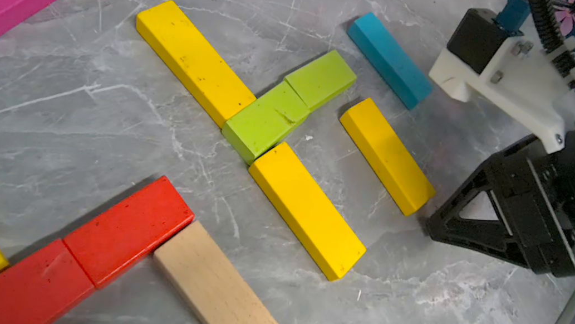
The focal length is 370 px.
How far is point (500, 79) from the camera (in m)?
0.225
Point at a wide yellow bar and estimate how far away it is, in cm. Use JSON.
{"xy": [168, 30], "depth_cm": 25.5}
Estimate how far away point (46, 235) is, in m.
0.196
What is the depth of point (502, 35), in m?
0.217
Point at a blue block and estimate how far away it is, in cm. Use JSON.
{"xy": [369, 33], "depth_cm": 33.8}
